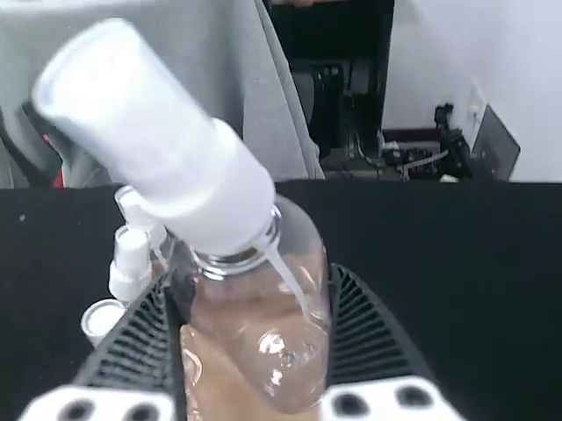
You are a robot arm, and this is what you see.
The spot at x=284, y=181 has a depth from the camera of 457mm.
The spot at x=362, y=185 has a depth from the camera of 434mm.
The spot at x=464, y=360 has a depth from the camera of 280mm.
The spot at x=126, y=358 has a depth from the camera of 90mm.
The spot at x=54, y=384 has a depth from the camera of 305mm.
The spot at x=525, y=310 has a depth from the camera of 302mm.
